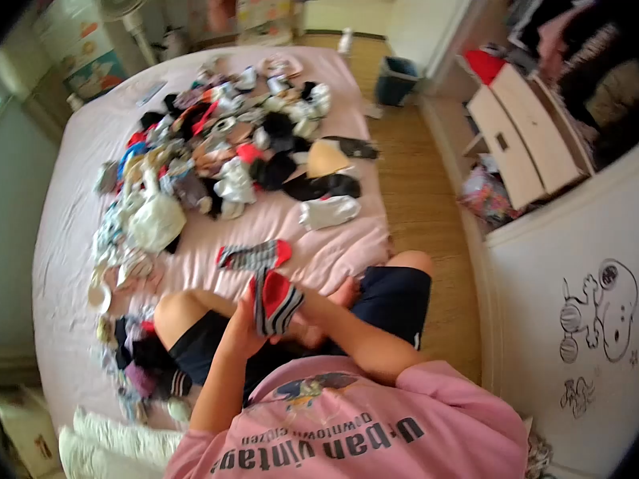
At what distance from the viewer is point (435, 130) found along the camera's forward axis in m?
1.199

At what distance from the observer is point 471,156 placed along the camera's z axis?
42.17 inches

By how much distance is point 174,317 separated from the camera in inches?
16.79

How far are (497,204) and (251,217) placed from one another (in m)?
0.996

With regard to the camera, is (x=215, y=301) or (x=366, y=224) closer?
(x=215, y=301)

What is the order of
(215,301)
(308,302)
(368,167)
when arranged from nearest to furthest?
(308,302)
(215,301)
(368,167)

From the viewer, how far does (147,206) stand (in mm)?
541

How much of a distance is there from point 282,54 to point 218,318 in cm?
101.7

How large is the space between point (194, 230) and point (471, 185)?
3.541 ft

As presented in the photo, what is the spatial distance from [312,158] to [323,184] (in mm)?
83

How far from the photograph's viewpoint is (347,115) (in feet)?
2.483

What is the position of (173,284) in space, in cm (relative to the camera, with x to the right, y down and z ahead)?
(-40.0, 12.3, 58.1)

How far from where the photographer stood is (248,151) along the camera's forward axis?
0.634 metres

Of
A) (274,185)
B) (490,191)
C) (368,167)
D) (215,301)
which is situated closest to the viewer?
(215,301)

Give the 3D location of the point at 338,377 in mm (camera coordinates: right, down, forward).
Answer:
(28, 197, 309)

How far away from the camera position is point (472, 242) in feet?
3.201

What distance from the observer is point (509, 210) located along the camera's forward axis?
83.0cm

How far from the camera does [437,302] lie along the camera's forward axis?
0.971 meters

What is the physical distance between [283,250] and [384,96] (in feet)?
3.806

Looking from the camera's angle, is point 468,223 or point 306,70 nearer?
point 306,70

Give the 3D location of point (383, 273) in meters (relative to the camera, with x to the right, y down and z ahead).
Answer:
(0.167, 0.088, 0.618)

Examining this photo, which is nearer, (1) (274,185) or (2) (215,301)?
(2) (215,301)

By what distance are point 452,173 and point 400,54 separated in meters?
1.130
